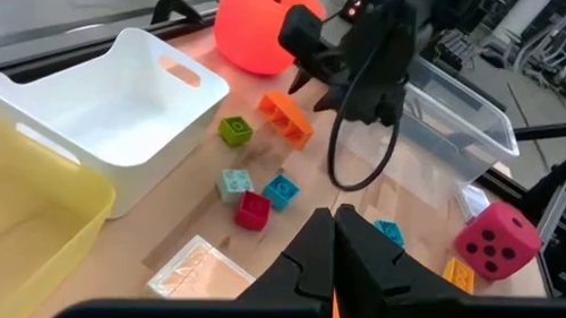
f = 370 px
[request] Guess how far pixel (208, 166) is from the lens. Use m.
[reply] Somewhere near 0.434 m.
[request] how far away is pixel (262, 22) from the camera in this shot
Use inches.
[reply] I'd say 22.2 in.
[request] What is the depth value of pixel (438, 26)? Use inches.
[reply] Somewhere near 13.2 in.
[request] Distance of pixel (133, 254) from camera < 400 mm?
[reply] yes
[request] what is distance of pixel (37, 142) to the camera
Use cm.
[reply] Pixel (37, 142) sits about 28.2 cm away.
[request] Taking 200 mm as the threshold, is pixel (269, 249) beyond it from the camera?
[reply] yes
